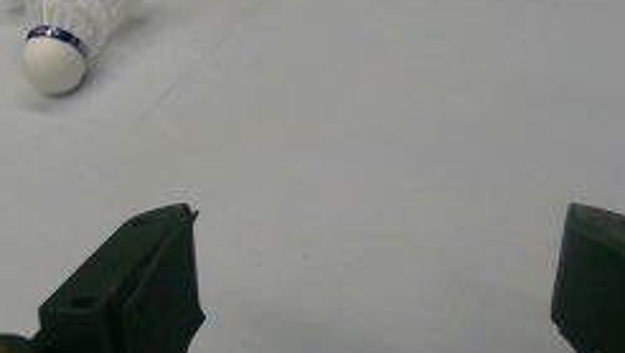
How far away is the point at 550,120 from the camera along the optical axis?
19.9 centimetres

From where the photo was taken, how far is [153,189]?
200 millimetres

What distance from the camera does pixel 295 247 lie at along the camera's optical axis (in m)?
0.17

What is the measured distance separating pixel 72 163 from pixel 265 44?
0.339ft

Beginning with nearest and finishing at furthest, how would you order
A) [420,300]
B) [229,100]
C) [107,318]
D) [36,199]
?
[107,318]
[420,300]
[36,199]
[229,100]

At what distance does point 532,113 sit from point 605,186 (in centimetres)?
4.3

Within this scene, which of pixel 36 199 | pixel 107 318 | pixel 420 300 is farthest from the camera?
pixel 36 199

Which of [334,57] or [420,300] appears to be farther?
[334,57]

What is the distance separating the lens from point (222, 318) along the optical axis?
0.15 metres

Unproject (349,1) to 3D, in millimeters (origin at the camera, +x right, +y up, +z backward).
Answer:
(19, 89, -289)

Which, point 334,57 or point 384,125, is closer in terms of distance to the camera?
point 384,125

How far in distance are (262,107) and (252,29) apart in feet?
0.23

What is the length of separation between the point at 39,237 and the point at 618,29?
0.802ft

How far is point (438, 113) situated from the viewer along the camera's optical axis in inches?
8.30

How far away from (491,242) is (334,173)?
2.33 inches

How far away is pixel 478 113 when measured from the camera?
207 mm

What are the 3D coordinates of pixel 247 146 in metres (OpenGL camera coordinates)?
(-0.024, 0.011, -0.212)

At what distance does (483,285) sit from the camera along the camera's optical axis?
150mm

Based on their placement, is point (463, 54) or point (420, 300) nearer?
point (420, 300)

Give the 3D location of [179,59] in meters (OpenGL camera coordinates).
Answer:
(-0.062, 0.054, -0.268)

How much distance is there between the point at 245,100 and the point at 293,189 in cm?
6.1

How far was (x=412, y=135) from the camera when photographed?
0.20 m

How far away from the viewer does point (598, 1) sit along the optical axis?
0.26 meters
